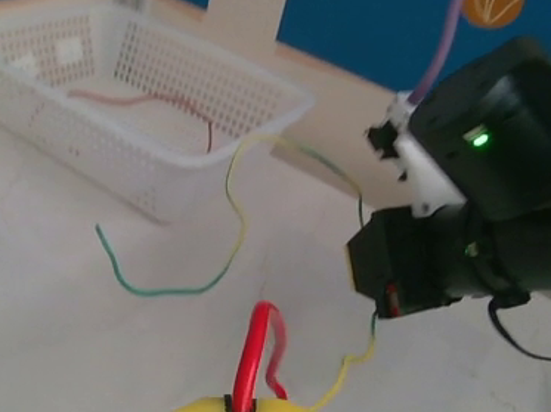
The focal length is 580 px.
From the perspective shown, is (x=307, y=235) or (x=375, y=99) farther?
(x=375, y=99)

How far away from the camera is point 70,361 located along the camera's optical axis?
1.400 ft

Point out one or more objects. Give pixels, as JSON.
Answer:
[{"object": "red cable", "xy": [251, 358]}]

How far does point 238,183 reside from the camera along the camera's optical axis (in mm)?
688

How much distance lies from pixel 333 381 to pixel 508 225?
0.770 ft

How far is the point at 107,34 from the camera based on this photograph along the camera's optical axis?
0.79m

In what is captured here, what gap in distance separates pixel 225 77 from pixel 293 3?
123 millimetres

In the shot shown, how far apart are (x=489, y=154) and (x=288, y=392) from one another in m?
0.27

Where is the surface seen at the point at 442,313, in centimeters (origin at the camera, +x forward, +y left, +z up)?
(58.9, -16.5, -10.8)

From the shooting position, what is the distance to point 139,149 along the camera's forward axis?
20.06 inches

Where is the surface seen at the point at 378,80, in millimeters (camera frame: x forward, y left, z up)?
(711, -123, 150)

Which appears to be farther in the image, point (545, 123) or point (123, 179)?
point (123, 179)

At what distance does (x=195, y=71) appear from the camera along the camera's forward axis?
751 mm

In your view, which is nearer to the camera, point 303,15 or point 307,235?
point 307,235

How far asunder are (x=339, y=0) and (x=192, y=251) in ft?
1.16

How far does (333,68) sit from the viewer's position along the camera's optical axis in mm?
733

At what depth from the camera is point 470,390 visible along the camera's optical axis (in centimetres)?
51.4

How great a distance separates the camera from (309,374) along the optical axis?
48.1 centimetres
